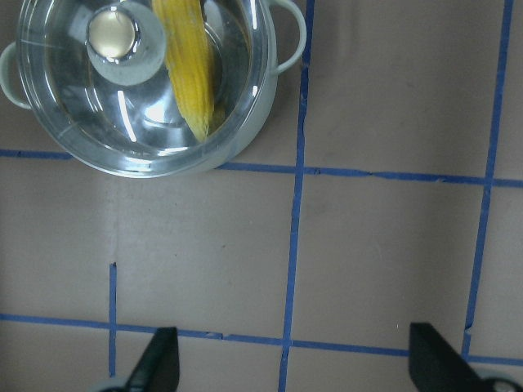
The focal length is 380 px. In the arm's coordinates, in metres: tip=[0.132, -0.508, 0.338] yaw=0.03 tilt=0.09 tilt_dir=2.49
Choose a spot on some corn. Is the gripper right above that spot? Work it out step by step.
Corn: at (189, 64)
Going straight down, the gripper lands at: (292, 225)
Gap right in the image ~ -0.102 m
Gap up in the image ~ 0.184 m
Image right, in the arm's axes = (cos(yaw), sin(yaw)) = (cos(0.03), sin(0.03)) = (1.000, 0.030)
Image up, in the arm's axes = (-sin(yaw), cos(yaw)) = (-0.030, 1.000)
Move = gap right * image right + gap up * image up = -0.102 * (1.000, 0.030) + 0.184 * (-0.030, 1.000) = (-0.108, 0.181) m
New position = tip + move = (0.132, -0.508) + (-0.108, 0.181) = (0.024, -0.327) m
Length of the move = sqrt((-0.108)**2 + 0.181**2) = 0.211 m
Lined up (within 0.02 m)? 0.211 >= 0.02, so no
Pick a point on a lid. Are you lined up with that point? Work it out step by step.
Lid: at (102, 98)
Going straight down, the gripper lands at: (292, 225)
Gap right in the image ~ -0.214 m
Gap up in the image ~ 0.160 m
Image right, in the arm's axes = (cos(yaw), sin(yaw)) = (cos(0.03), sin(0.03)) = (1.000, 0.030)
Image up, in the arm's axes = (-sin(yaw), cos(yaw)) = (-0.030, 1.000)
Move = gap right * image right + gap up * image up = -0.214 * (1.000, 0.030) + 0.160 * (-0.030, 1.000) = (-0.219, 0.154) m
New position = tip + move = (0.132, -0.508) + (-0.219, 0.154) = (-0.087, -0.354) m
Length of the move = sqrt((-0.219)**2 + 0.154**2) = 0.268 m
Lined up (within 0.02 m)? 0.268 >= 0.02, so no
